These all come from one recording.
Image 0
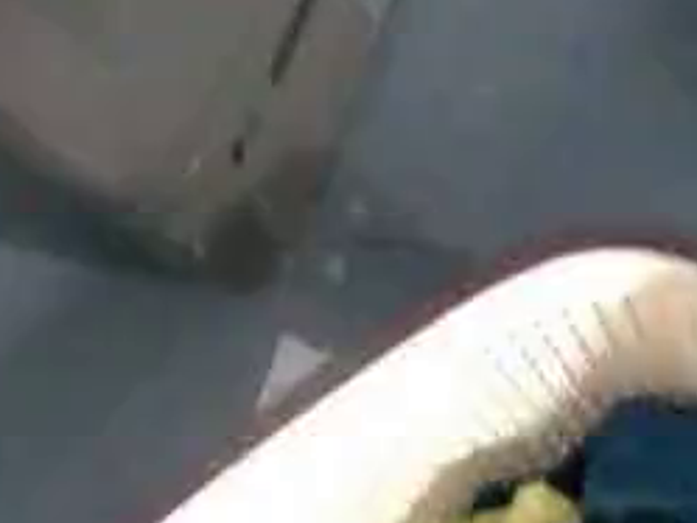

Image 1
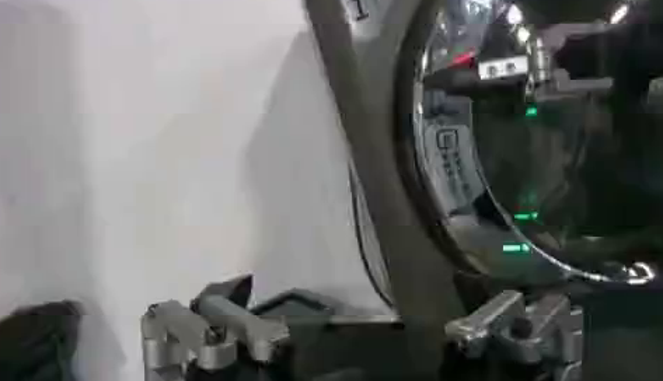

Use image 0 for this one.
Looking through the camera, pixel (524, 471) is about 40.0cm away.
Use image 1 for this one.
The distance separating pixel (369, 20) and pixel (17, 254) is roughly 137.4cm.
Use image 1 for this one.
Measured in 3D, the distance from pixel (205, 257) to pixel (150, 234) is 18.1cm.
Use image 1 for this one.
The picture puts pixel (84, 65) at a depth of 140.4cm.
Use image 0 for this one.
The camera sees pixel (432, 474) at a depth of 39.0cm.
